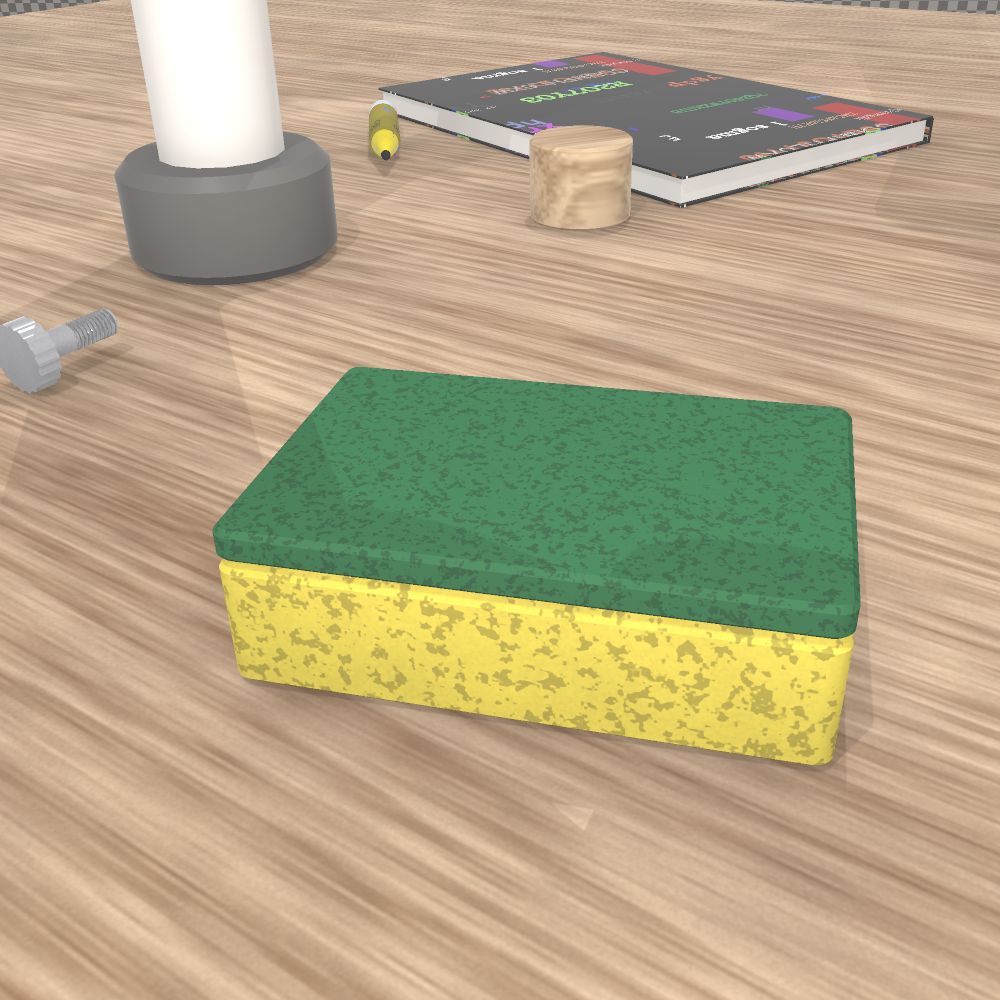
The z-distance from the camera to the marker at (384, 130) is 48.7 centimetres.
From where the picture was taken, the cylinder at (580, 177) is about 39.0 centimetres away.
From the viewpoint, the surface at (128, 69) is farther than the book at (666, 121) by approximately 20.6 centimetres.
